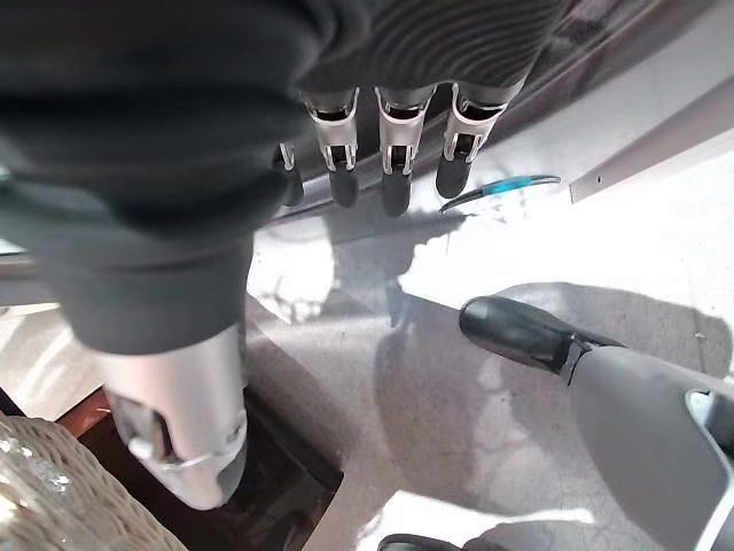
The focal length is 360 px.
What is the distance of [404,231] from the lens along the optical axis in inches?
21.45

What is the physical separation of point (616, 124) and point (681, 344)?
15.46 inches

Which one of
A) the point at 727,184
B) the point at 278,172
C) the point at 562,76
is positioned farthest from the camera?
the point at 727,184

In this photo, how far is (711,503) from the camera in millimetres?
146

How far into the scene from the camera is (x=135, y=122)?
0.044m

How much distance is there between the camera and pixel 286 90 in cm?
5.5

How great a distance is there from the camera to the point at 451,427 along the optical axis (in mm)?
540

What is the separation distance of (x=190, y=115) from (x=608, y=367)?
350mm

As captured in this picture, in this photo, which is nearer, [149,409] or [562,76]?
[149,409]

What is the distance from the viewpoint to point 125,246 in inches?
2.05

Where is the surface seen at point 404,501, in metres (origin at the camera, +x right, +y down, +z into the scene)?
(0.084, 0.320, 0.559)

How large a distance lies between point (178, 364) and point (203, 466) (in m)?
0.029

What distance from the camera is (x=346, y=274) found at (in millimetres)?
566

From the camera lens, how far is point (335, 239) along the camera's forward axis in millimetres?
566

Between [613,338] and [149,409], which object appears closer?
[149,409]

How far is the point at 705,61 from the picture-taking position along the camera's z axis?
0.523 ft

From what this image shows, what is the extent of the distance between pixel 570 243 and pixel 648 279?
103 mm

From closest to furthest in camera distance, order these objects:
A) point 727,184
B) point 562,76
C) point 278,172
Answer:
point 278,172 → point 562,76 → point 727,184

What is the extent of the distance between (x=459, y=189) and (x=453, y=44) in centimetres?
10.8

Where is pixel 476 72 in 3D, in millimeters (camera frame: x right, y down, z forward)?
(27, -48, 79)

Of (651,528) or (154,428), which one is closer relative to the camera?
(154,428)

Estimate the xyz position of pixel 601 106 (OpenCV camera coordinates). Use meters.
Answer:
(0.135, -0.100, 0.194)

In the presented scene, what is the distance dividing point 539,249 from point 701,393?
13.40 inches
